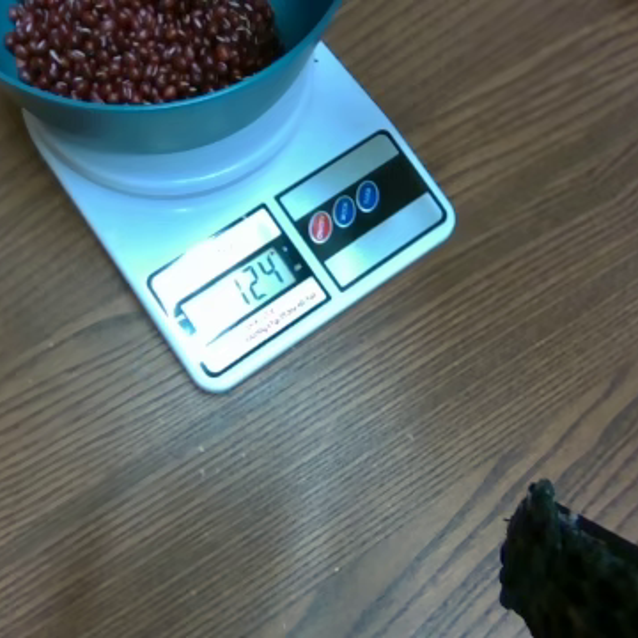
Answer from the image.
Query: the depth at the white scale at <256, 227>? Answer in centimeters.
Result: 27.1 centimeters.
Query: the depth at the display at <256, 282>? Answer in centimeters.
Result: 26.7 centimeters.
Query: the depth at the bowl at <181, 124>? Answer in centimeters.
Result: 21.4 centimeters.
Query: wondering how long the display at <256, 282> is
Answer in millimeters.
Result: 53 millimeters.
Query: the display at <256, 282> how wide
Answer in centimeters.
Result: 2.0 centimeters.
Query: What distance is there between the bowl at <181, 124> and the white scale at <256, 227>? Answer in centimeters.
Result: 7.1 centimeters.
